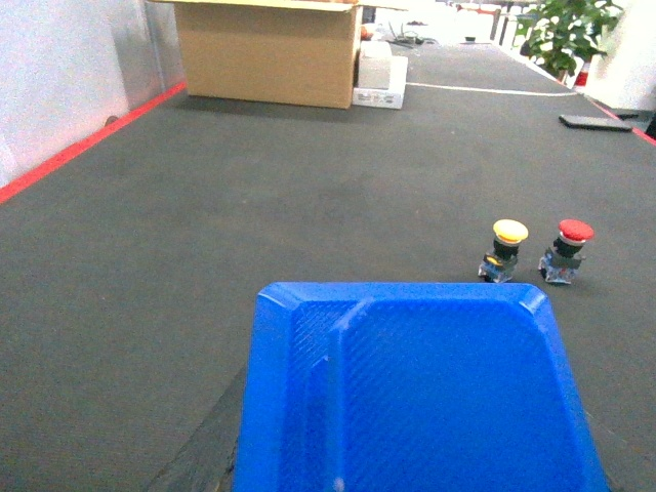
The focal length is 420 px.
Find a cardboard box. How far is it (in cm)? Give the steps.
Location: (374, 66)
Opposite edges: (359, 63), (391, 65)
Span in the image = sqrt((391 - 359)^2 + (65 - 63)^2) = 32 px
True span: about 8.5 cm
Distance = focal length * true span / span in the image = 420 * 8.5 / 32 = 111.6 cm
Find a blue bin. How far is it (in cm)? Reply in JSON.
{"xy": [385, 386], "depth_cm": 6.8}
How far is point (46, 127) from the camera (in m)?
0.792
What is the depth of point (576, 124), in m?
1.106
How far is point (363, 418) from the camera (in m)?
0.064
